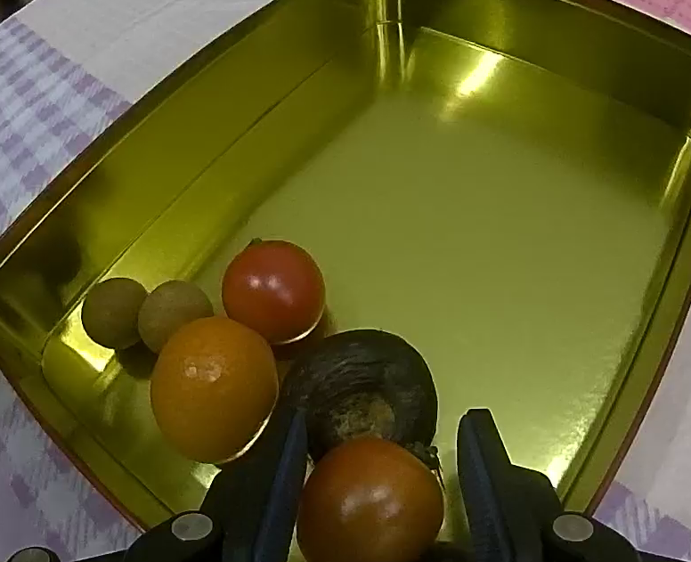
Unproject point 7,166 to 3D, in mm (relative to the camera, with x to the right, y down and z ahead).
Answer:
(-178, -59, 243)

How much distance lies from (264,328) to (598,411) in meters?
0.102

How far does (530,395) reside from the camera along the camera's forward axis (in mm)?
155

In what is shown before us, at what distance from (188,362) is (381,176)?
0.105m

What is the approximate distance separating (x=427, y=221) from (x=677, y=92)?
0.401ft

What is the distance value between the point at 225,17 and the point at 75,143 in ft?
0.376

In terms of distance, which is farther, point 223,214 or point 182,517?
point 223,214

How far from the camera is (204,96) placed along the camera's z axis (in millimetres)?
195

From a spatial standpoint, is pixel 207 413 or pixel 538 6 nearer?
pixel 207 413

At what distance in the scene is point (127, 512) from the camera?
0.348 ft

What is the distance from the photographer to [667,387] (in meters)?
0.150

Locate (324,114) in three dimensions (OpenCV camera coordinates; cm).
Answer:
(-0.9, -7.1, 22.6)

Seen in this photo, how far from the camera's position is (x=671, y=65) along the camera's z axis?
0.181m

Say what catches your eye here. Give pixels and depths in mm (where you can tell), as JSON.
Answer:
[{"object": "tomato", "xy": [370, 510], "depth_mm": 101}, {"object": "tin", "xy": [687, 248]}]

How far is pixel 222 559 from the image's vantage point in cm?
7.3

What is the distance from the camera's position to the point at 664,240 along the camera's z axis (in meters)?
0.175

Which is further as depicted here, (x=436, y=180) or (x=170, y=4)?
(x=170, y=4)

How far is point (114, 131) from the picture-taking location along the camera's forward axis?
0.169m
